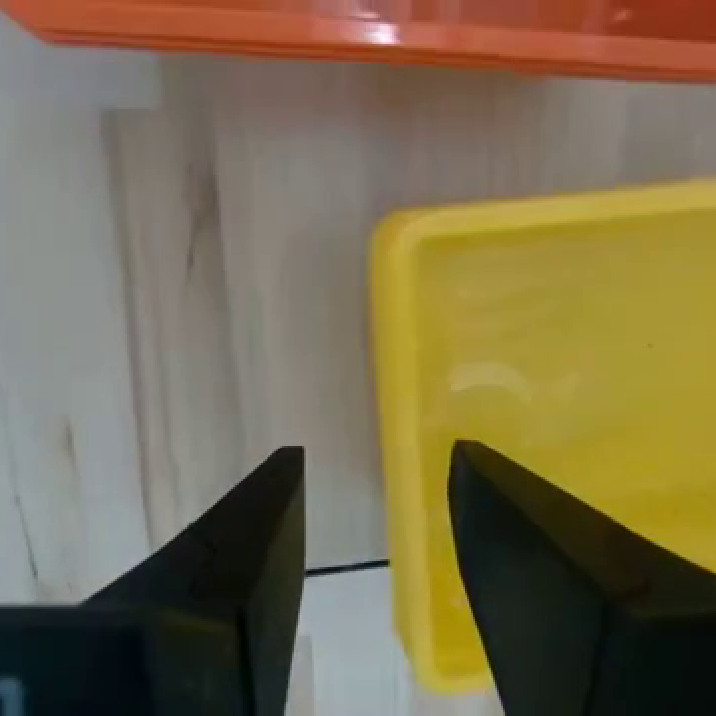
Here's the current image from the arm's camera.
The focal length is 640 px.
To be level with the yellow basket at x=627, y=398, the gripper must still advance 124 millimeters.
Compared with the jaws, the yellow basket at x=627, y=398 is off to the right.
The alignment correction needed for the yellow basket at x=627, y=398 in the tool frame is 105 millimeters right and 42 millimeters down.
